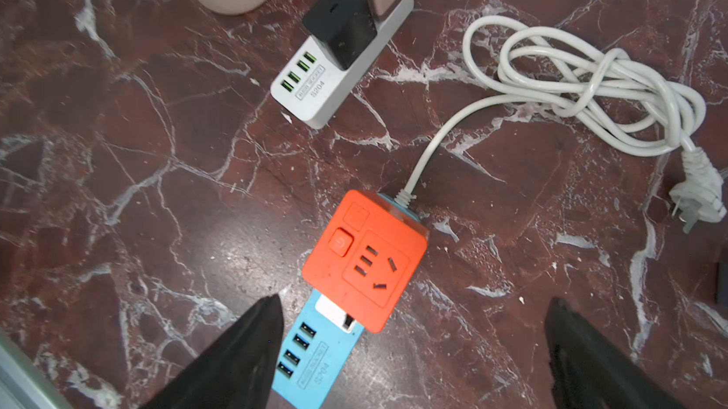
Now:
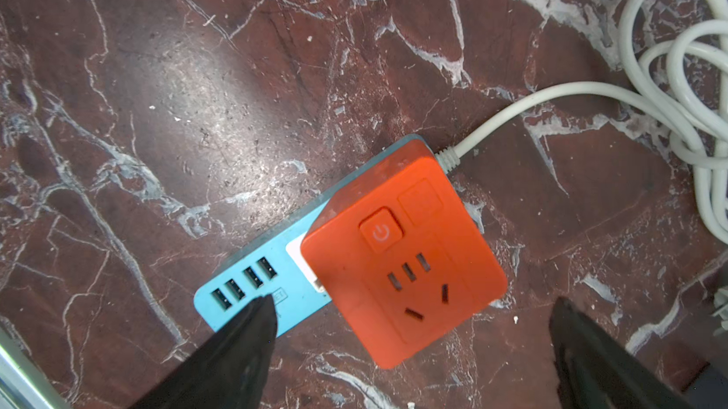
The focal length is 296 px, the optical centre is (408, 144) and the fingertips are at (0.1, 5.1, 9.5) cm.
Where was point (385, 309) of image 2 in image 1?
[361, 291]
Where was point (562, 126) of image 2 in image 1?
[474, 138]
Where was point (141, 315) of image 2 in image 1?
out of view
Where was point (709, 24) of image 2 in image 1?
[513, 36]
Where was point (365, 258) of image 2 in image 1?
[337, 264]
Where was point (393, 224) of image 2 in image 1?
[345, 235]
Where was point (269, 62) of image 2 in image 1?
[273, 194]
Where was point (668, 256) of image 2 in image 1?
[613, 189]
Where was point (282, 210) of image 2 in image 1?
[310, 289]
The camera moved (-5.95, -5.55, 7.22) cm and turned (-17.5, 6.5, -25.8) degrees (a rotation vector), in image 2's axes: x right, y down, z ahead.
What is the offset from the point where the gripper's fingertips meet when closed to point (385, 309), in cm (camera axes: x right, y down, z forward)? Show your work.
Same point in image 1: (361, 291)
Lens distortion: small
With the camera's turn undone = (361, 291) rotated by (17.5, -6.5, 25.8) degrees = (294, 157)
Shift in y = 157 - 309 = -152 px
Pixels from centre = 157 - 144 = 13 px
Depth = (focal length × move down - pixels from centre × move ahead) / shift = (296 × (-5.55) - 13 × 7.22) / (-152) = (-1642.8 - 93.86) / (-152) = -1736.66 / (-152) = 11.4 cm
Right of the camera ≈ -0.9 cm
Down from the camera ≈ 5.9 cm
From the fingertips = (right, down, depth) - fingertips = (-0.9, 5.9, 11.4) - (0.1, 5.1, 9.5) = (-1.0, 0.8, 1.9) cm
Between the fingers? maybe
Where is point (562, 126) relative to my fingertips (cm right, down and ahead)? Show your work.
Same point in image 1: (474, 138)
Lens distortion: small
With the camera's turn undone = (474, 138) rotated by (17.5, -6.5, 25.8) degrees = (459, 71)
Shift in x = 459 - 562 = -103 px
Pixels from centre = 459 - 408 = 51 px
Depth = (focal length × move right - pixels from centre × move ahead) / shift = (296 × (-5.95) - 51 × 7.22) / (-103) = (-1761.2 - 368.22) / (-103) = -2129.42 / (-103) = 20.7 cm
Right of the camera = (x - centre x) × depth / focal length = (562 - 408) × 20.7 / 296 = 10.8 cm
Down from the camera = (y - centre y) × depth / focal length = (126 - 144) × 20.7 / 296 = -1.3 cm
From the fingertips = (right, down, depth) - fingertips = (10.8, -1.3, 20.7) - (0.1, 5.1, 9.5) = (10.7, -6.4, 11.2) cm
Between the fingers? no
